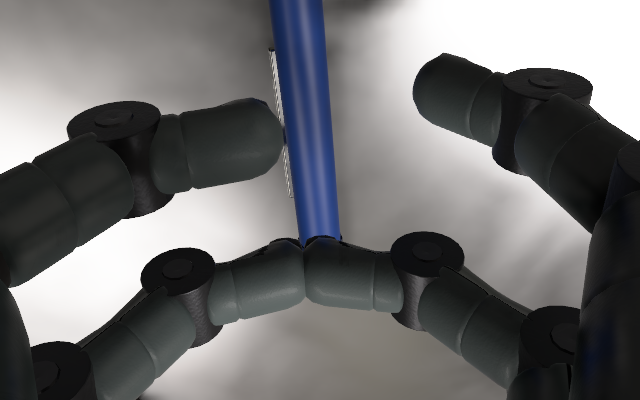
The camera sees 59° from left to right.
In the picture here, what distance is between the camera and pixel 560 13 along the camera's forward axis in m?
0.157

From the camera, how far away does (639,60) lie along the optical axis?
0.167 m

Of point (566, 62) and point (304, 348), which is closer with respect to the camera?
point (566, 62)

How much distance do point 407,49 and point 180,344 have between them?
101 millimetres

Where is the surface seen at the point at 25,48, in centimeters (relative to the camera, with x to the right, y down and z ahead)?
(-8.1, -4.2, 15.5)

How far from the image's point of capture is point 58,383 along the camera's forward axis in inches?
3.82

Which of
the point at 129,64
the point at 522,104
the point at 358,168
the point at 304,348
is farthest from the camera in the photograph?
the point at 304,348

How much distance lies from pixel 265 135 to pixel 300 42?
0.050m

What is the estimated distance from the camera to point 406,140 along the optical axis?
17.8 centimetres

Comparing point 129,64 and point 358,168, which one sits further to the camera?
point 358,168

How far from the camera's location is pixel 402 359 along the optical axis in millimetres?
240

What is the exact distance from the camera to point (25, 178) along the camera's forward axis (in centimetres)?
8.4

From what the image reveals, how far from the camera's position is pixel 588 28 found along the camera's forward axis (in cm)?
16.0

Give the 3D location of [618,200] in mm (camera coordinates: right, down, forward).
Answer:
(40, 0, 76)

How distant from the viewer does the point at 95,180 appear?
0.295 ft

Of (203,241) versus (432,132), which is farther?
(203,241)

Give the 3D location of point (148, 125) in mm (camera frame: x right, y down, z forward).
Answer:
(-29, -13, 97)

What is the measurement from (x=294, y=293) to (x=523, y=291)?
0.422 feet

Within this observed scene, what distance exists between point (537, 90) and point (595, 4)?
2.91 inches

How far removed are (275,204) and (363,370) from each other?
0.313ft

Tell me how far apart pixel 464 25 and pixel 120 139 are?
105 millimetres

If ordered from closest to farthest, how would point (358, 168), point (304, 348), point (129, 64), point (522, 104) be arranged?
point (522, 104)
point (129, 64)
point (358, 168)
point (304, 348)

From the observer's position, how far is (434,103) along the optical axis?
11.8 centimetres
